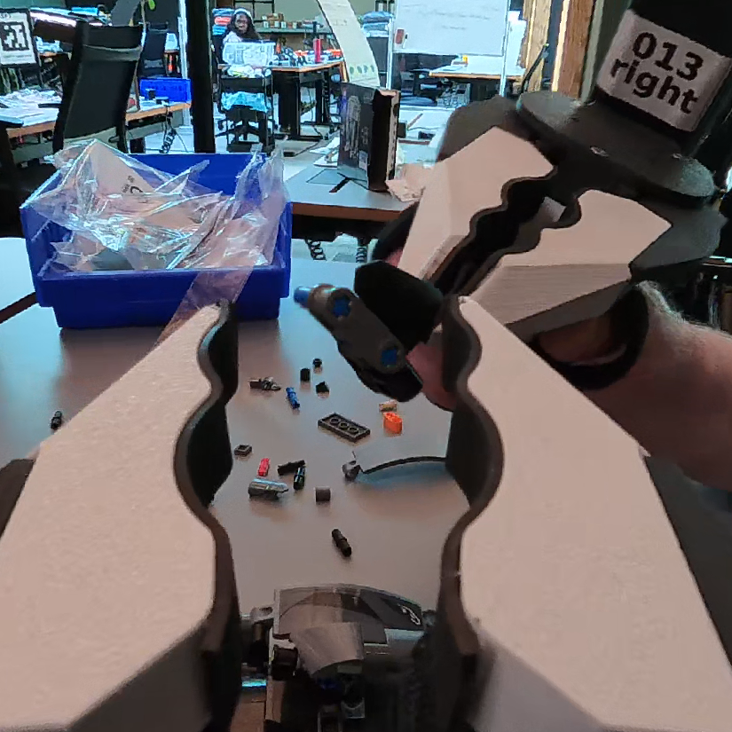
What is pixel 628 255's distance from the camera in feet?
0.64

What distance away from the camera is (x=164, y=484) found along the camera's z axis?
8.7 centimetres

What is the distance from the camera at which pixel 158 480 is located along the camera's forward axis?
0.09 metres

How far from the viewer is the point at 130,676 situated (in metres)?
0.07

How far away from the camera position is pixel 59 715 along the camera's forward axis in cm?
6.1

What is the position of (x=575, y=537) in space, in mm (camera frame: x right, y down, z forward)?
(23, 19, 81)

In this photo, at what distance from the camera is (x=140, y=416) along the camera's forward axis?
9.8 centimetres

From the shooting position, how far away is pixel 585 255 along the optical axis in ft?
0.61

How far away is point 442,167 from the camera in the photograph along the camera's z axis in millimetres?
202

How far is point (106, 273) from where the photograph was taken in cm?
56.7
